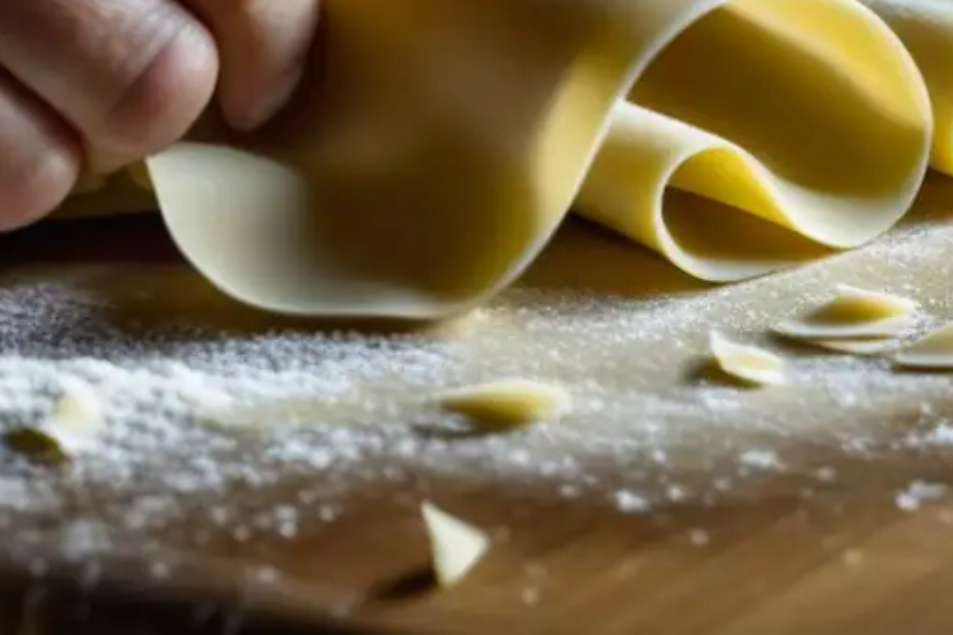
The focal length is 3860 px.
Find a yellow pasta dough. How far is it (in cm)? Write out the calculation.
Position in the image: (848, 318)
Opposite edges: (774, 331), (915, 305)
Apparent size = √((915 − 774)² + (331 − 305)²) = 143 px
True size ≈ 2.2 cm
Depth = focal length × true size / apparent size = 3860 × 2.2 / 143 = 59.4 cm
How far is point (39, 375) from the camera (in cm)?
58.3
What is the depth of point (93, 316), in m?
0.61
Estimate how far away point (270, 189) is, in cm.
62.7
